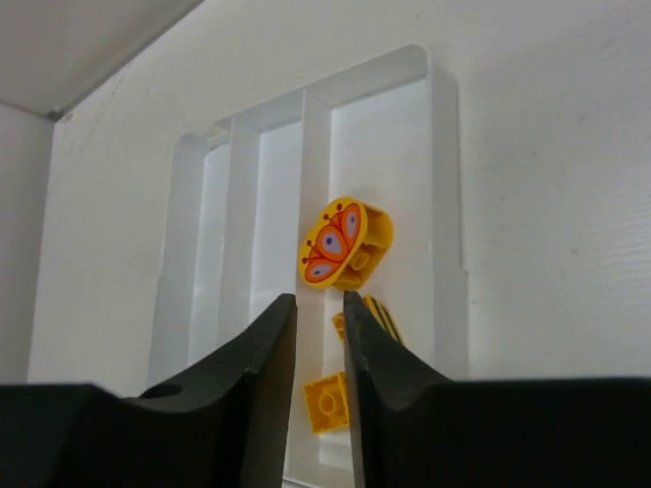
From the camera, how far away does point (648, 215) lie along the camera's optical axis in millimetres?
214

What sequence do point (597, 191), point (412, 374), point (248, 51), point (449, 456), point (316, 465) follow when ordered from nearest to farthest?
point (449, 456) < point (412, 374) < point (597, 191) < point (316, 465) < point (248, 51)

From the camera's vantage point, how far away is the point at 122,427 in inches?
1.68

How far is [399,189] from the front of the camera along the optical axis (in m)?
0.301

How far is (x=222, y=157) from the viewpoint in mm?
432

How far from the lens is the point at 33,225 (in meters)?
0.772

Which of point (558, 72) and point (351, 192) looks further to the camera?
point (351, 192)

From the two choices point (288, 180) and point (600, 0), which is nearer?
point (600, 0)

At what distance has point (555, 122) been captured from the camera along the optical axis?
0.248 m

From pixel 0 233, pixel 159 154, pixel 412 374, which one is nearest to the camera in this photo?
pixel 412 374

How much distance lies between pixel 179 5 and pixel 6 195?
45.7 centimetres

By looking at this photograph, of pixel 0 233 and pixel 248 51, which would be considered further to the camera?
pixel 0 233

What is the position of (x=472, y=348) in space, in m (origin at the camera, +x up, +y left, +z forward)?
(-0.059, -0.083, 0.257)

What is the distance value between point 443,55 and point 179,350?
323mm

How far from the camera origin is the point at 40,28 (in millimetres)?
576

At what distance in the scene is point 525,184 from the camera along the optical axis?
253mm

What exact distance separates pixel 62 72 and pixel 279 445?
0.722 metres

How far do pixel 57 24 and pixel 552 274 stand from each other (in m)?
0.631

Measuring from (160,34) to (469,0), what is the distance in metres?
0.416

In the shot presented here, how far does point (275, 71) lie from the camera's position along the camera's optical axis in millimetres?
408

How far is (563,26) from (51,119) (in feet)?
2.774

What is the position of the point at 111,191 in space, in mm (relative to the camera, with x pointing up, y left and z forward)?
(66, 268, 578)

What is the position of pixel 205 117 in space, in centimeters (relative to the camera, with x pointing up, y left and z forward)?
(12.9, 12.2, 46.8)
